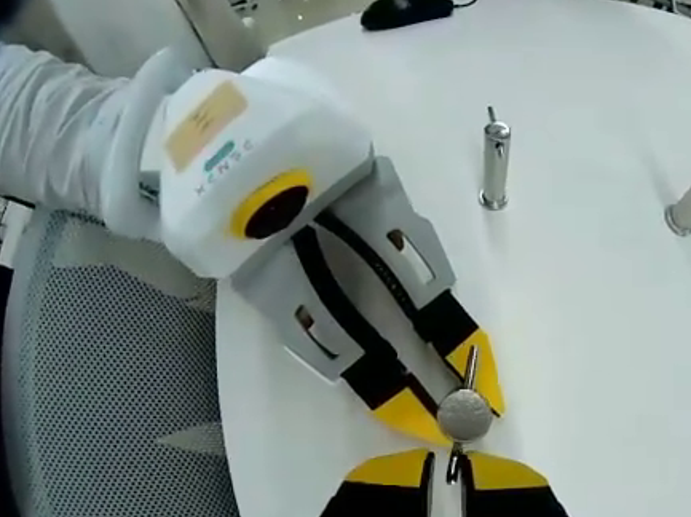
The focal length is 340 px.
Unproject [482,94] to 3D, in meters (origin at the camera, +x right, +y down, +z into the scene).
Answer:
(0.104, -0.142, 0.242)

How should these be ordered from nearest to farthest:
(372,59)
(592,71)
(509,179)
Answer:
1. (509,179)
2. (592,71)
3. (372,59)

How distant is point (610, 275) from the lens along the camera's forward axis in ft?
0.497

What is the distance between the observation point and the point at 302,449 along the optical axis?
0.575 feet

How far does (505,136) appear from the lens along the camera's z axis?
143 mm

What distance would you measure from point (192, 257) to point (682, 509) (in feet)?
0.872

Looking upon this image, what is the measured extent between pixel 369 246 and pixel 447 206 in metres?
0.092

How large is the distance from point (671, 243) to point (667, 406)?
0.108 m

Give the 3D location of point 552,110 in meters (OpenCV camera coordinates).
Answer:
(0.154, -0.127, 0.214)

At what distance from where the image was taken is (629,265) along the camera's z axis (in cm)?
14.9

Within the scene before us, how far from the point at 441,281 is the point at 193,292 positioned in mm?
227

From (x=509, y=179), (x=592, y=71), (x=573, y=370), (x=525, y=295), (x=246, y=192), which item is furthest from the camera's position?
(x=592, y=71)

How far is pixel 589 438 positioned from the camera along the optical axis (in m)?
0.121

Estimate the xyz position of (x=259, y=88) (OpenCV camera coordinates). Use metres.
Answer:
(-0.024, -0.043, 0.077)

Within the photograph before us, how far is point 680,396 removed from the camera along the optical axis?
0.105 meters

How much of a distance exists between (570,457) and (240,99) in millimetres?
204

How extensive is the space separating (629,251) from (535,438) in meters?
0.129

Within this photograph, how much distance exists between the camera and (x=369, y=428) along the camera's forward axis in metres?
0.167

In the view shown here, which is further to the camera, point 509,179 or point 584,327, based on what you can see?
point 509,179

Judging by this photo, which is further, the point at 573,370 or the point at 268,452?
the point at 268,452

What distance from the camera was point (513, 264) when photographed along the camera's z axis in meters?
0.176

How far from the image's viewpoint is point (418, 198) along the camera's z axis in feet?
0.709

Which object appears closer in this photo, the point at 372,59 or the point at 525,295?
the point at 525,295
